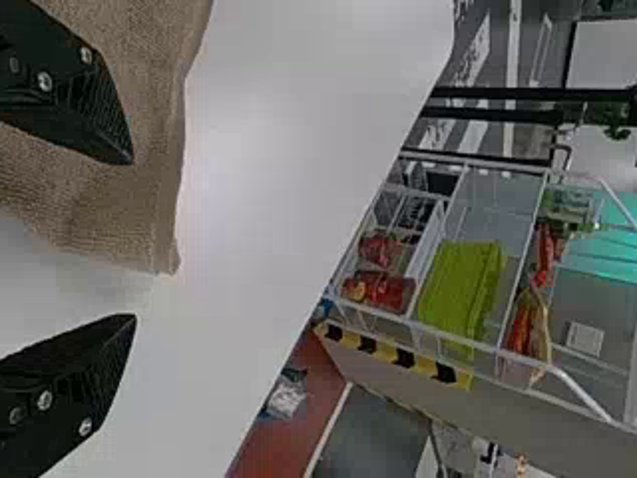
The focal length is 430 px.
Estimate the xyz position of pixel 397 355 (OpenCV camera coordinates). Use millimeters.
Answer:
(370, 554, 2079)

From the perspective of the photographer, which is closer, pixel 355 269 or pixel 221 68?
pixel 221 68

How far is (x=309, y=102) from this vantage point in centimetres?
41.1

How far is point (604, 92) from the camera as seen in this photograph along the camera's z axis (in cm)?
166.6

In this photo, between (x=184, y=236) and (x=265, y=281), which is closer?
(x=184, y=236)

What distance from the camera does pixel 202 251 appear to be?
32.8cm

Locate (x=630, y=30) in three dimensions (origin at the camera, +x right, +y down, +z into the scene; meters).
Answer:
(6.166, -4.133, 8.877)

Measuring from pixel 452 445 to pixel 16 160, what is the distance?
815.5cm

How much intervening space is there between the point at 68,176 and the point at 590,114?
10420 mm

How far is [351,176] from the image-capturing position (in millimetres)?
508

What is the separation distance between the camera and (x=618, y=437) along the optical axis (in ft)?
5.386

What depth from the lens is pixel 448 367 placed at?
193.2cm

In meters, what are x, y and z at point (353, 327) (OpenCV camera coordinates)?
(0.133, 0.345, 1.694)

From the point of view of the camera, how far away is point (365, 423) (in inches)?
137.64

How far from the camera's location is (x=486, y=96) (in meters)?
1.826

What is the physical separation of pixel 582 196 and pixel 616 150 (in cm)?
852.1

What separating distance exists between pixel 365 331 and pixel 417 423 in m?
4.115

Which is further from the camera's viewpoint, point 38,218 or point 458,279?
point 458,279

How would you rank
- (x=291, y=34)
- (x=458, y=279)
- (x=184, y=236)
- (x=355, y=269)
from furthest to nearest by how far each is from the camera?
(x=355, y=269), (x=458, y=279), (x=291, y=34), (x=184, y=236)

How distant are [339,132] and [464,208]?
5.500 ft

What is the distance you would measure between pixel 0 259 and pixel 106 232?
0.171ft

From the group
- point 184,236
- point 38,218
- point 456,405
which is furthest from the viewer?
point 456,405

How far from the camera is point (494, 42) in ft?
14.623
